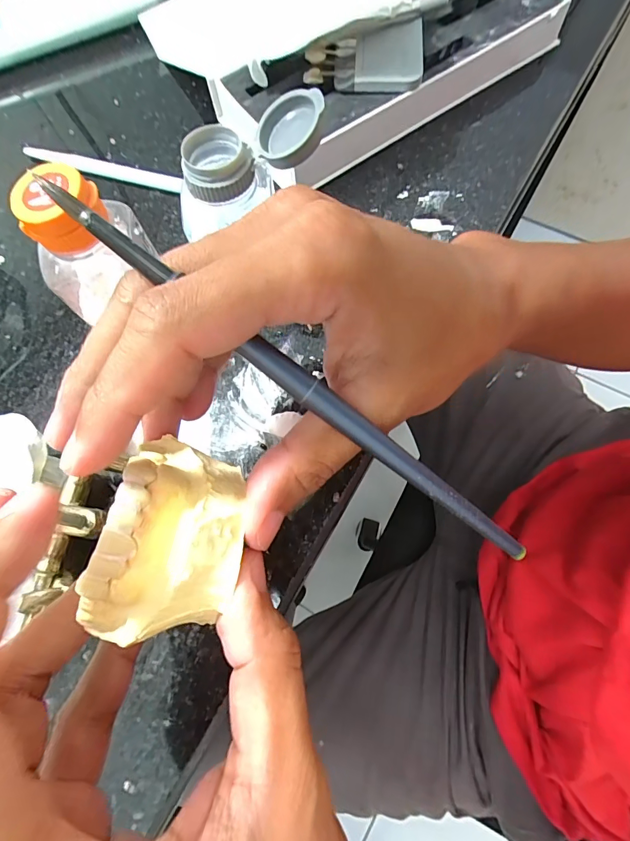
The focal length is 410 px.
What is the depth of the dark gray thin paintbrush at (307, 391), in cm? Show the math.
Opposite edges: (35, 175), (517, 559)
Real span across the view ≈ 17.3 cm
Span in the image = √((517 - 35)² + (559 - 175)²) = 616 px
Depth = focal length × real span / span in the image = 410 × 17.3 / 616 = 11.5 cm
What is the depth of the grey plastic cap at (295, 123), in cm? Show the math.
Opposite edges: (291, 90), (291, 168)
Real span across the view ≈ 3.1 cm
Span in the image = 168 - 90 = 78 px
Depth = focal length × real span / span in the image = 410 × 3.1 / 78 = 16.3 cm
